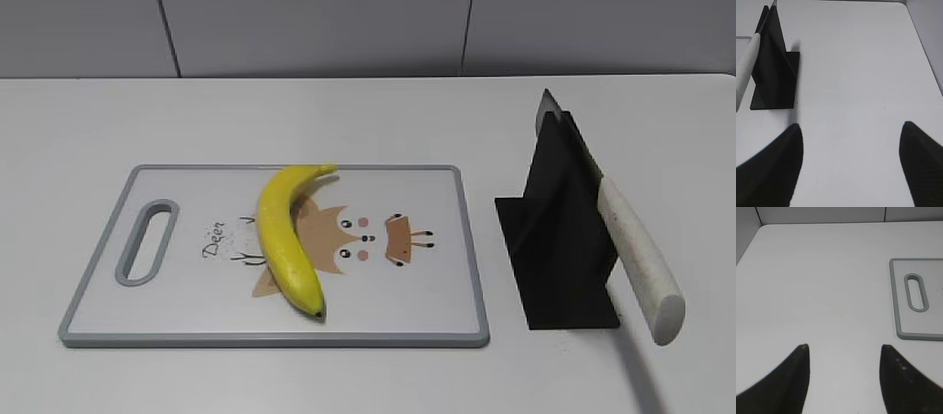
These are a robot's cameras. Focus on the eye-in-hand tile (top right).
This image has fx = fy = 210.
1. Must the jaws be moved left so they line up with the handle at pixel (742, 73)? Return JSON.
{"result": true}
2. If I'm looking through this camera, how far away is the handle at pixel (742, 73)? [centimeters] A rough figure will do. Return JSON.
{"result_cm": 26}
